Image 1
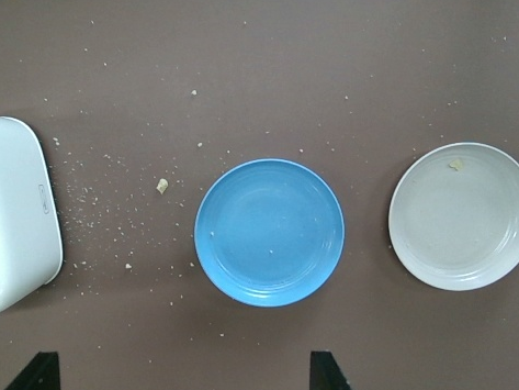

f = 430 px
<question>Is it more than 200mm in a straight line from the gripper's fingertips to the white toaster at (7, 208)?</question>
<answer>Yes.</answer>
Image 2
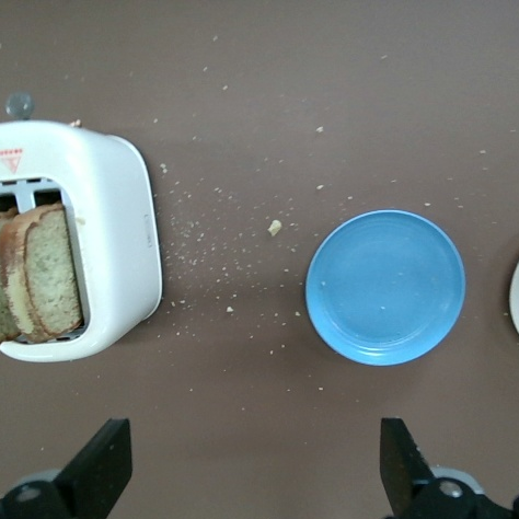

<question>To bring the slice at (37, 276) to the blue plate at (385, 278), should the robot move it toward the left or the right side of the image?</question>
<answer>right</answer>
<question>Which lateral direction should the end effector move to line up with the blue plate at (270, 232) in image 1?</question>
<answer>right</answer>
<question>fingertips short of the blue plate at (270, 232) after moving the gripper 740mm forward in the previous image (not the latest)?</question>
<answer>No.</answer>
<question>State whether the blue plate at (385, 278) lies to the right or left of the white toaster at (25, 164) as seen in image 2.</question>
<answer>right</answer>
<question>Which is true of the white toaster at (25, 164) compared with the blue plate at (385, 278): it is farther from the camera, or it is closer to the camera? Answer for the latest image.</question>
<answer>closer</answer>
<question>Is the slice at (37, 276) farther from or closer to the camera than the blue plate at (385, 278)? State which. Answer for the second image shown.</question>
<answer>closer</answer>
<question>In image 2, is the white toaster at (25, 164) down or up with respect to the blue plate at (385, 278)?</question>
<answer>up</answer>
